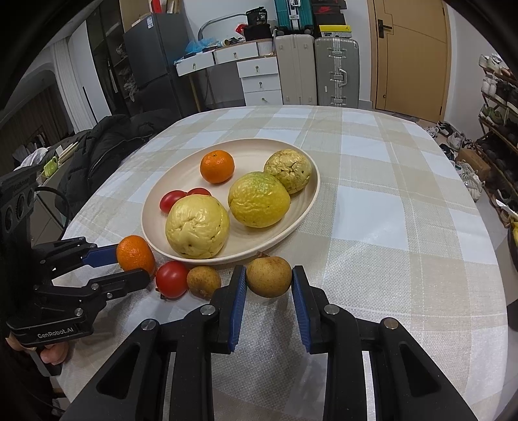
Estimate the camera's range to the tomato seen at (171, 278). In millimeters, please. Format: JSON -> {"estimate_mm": 140}
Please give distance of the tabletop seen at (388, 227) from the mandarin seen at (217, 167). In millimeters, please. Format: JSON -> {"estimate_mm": 201}
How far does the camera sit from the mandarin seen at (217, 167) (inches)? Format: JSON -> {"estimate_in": 8.9}
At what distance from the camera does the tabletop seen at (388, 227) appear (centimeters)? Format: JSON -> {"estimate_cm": 17.2}
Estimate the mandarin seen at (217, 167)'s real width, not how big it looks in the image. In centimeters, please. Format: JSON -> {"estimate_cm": 4.3}
